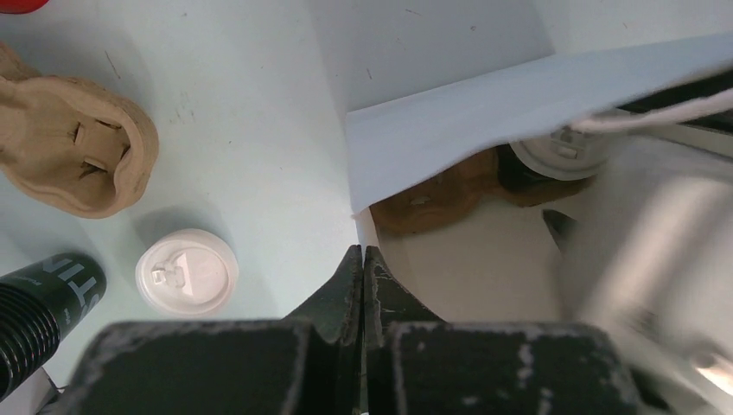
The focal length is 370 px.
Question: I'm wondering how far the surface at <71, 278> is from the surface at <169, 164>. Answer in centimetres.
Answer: 14.3

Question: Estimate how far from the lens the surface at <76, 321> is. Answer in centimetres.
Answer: 35.6

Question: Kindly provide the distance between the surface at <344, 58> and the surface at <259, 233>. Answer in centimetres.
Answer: 20.0

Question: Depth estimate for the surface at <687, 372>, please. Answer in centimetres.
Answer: 6.9

